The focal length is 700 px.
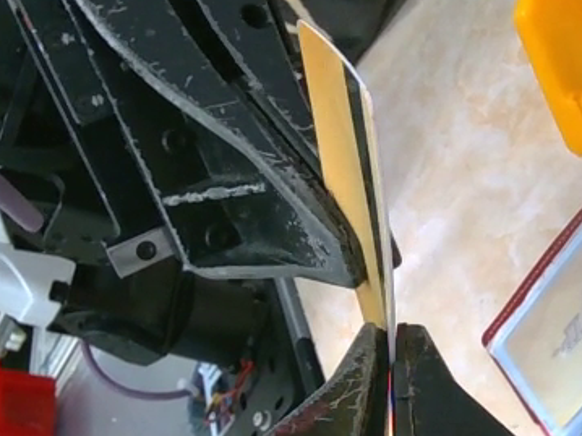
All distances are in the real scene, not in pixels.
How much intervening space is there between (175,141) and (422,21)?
0.336 meters

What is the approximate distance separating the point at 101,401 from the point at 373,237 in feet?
2.361

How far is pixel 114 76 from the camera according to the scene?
20.2cm

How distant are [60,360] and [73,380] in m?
0.086

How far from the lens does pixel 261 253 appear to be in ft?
0.630

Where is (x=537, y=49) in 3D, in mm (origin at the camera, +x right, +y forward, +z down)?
(101, 276, -69)

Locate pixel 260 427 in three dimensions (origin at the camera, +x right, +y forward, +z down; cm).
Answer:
(-1.9, 48.3, 14.2)

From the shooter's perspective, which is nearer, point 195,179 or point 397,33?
point 195,179

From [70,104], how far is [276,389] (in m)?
0.320

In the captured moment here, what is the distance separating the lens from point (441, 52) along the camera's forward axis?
0.463m

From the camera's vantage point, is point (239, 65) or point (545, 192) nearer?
point (239, 65)

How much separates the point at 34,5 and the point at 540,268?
0.233 m

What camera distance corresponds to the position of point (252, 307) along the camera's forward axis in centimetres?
52.8

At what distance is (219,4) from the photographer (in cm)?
19.4

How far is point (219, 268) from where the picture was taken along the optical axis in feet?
0.656

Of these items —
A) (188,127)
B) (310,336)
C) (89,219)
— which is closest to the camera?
(188,127)

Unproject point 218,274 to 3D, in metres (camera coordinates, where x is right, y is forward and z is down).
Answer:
(-0.020, 0.204, 0.016)

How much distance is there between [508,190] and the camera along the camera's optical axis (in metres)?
0.361

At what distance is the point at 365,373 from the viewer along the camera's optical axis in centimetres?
11.0

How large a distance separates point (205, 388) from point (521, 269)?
32.9cm

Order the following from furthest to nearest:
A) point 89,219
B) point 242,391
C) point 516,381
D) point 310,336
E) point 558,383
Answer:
point 242,391
point 310,336
point 89,219
point 516,381
point 558,383

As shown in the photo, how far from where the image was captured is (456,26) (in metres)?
0.457

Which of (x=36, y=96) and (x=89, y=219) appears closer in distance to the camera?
(x=36, y=96)
